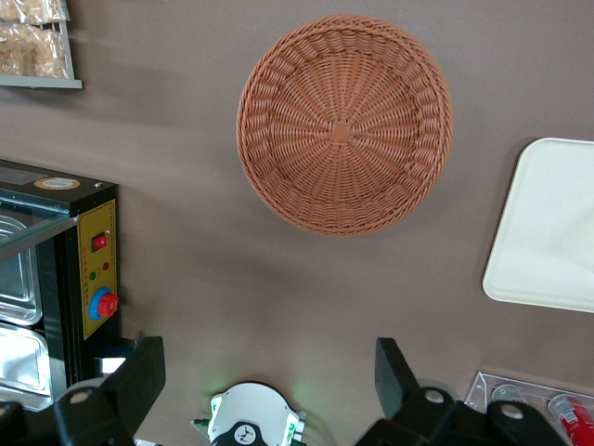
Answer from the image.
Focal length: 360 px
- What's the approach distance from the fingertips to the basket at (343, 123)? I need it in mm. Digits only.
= 394
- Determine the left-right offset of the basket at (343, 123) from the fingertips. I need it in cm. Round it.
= 8 to the right
